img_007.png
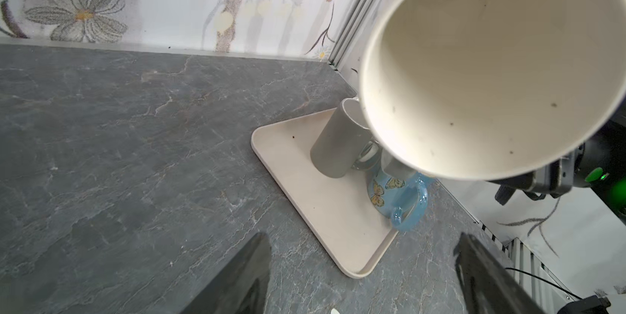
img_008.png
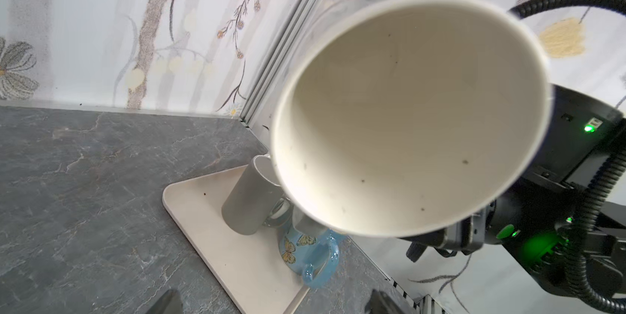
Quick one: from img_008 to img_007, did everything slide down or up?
up

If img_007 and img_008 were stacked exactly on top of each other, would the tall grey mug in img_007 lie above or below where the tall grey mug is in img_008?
above

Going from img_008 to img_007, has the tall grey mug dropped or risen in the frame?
risen

